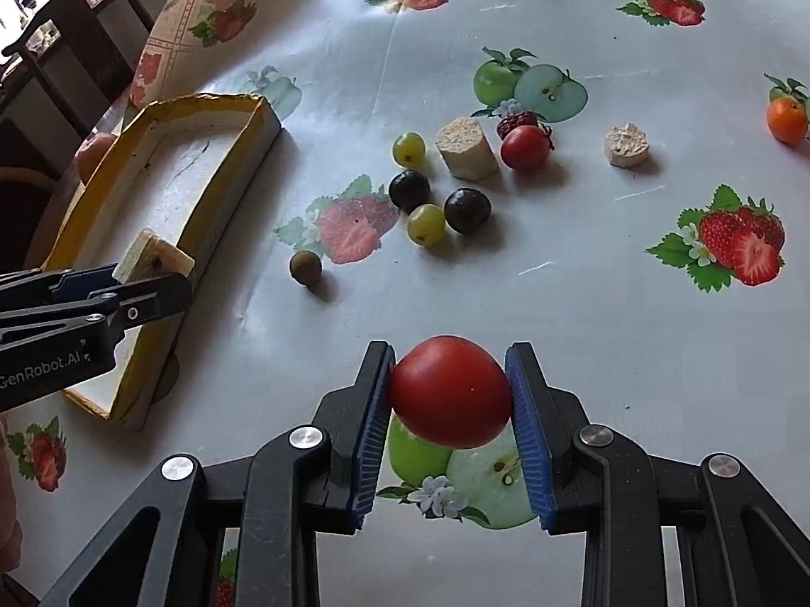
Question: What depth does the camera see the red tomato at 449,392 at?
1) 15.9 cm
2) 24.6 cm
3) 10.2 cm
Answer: 3

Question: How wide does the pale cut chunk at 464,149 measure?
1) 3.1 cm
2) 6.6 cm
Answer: 1

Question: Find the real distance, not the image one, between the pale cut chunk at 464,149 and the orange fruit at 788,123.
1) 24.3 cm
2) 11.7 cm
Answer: 1

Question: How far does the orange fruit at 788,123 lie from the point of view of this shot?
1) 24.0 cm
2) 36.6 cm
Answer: 1

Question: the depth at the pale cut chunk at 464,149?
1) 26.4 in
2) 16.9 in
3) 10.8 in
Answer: 3

